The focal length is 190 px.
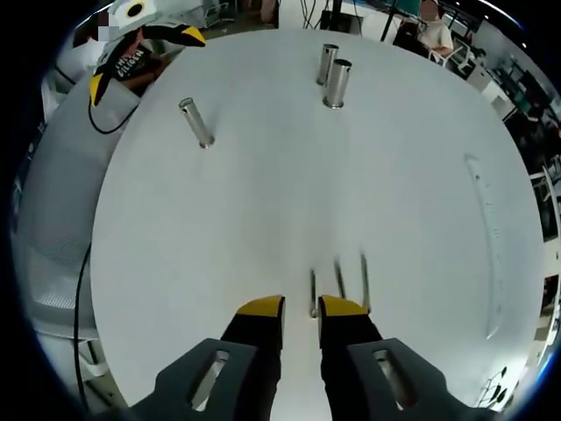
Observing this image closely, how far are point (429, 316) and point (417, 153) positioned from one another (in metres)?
0.185

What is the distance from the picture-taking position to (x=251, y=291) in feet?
0.452

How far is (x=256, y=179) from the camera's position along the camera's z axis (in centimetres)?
16.7

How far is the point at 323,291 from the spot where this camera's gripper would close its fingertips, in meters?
0.025

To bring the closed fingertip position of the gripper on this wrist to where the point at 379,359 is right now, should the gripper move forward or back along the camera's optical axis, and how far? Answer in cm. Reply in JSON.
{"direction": "back", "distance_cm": 7.6}

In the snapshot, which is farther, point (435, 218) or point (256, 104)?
point (256, 104)

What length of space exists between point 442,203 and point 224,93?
12.29 inches

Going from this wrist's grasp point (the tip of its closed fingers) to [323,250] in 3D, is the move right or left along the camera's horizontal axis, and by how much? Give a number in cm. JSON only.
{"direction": "right", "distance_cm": 2.2}

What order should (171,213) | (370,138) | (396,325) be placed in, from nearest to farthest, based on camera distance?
(396,325)
(171,213)
(370,138)

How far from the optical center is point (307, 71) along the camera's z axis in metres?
0.227

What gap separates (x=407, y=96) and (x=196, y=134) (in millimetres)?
321

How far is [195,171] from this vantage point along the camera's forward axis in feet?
0.557

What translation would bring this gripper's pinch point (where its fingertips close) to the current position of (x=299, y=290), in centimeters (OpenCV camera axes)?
(0.3, -0.2, 1.3)

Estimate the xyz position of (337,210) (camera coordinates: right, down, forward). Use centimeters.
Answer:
(4.0, -0.4, 15.9)

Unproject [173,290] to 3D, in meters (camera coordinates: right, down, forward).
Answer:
(-0.106, 0.068, 0.135)

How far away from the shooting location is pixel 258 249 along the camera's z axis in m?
0.148

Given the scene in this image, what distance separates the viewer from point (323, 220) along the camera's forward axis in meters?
0.156

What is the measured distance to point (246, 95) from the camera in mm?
206

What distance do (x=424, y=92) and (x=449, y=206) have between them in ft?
0.832

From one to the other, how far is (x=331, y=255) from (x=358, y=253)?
0.024 meters

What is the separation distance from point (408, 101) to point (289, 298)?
324mm

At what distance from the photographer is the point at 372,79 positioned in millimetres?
229

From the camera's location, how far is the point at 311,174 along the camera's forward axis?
169 millimetres

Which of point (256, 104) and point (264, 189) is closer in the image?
point (264, 189)

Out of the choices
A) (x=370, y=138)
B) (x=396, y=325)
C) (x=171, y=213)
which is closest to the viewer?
(x=396, y=325)

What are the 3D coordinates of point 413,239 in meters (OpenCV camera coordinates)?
(0.118, 0.023, 0.152)

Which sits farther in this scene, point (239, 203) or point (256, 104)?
point (256, 104)
